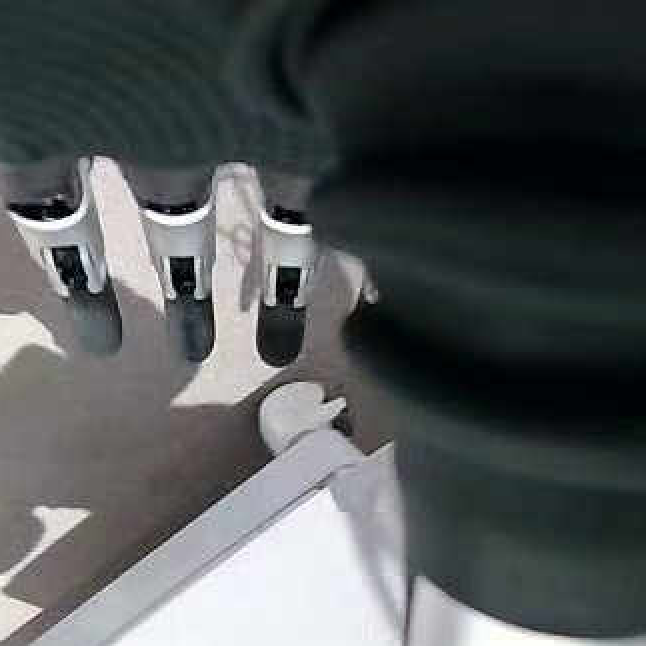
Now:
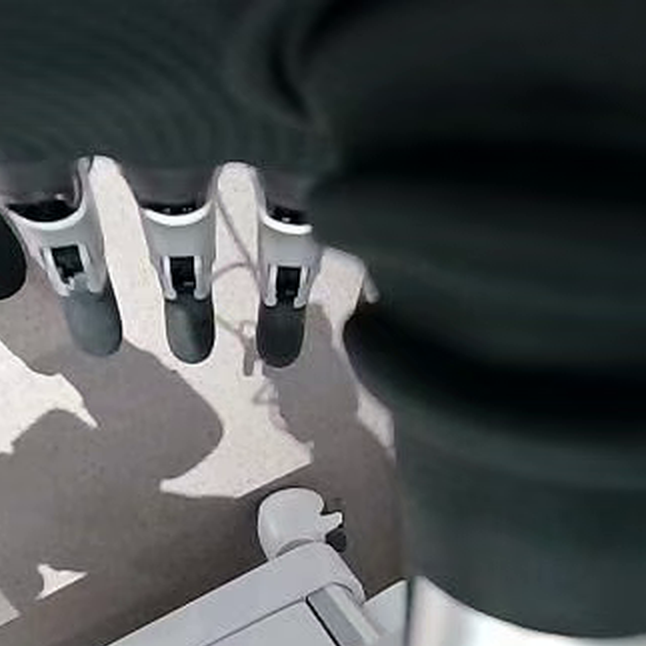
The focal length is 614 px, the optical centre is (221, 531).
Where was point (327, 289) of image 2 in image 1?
hidden
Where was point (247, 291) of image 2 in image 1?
hidden
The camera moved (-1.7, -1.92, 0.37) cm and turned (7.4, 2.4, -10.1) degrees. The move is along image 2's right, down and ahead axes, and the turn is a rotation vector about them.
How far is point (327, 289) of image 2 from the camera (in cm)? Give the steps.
Match in image 1: hidden, so can't triangulate
Depth by eye ≈ 73.0 cm
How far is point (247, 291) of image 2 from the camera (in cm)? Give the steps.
Match in image 1: hidden, so can't triangulate
Depth by eye ≈ 71.2 cm
